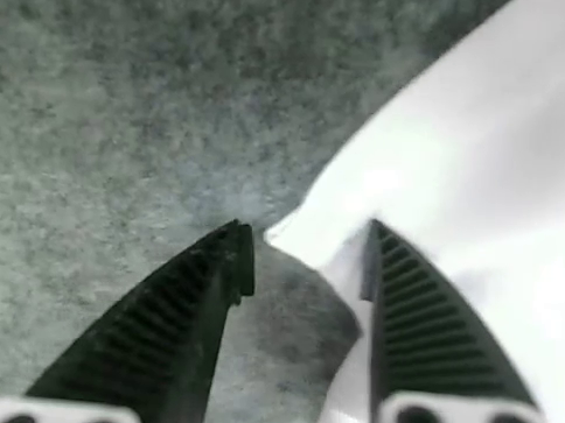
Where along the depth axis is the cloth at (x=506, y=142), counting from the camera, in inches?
4.1 in
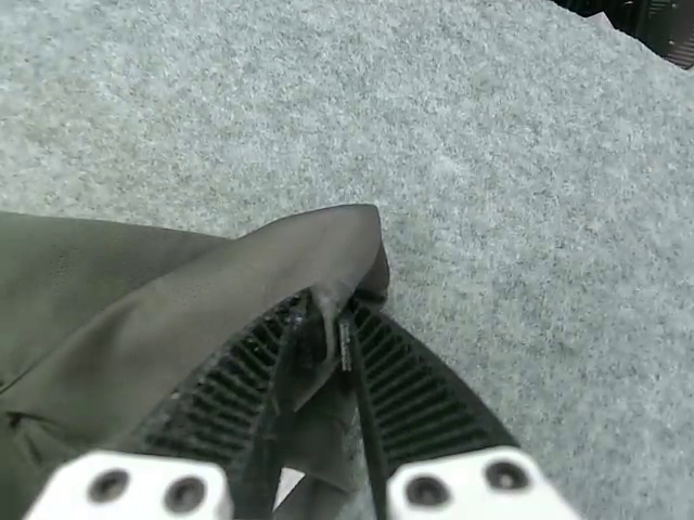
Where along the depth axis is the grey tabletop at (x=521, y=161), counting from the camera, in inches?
8.6 in
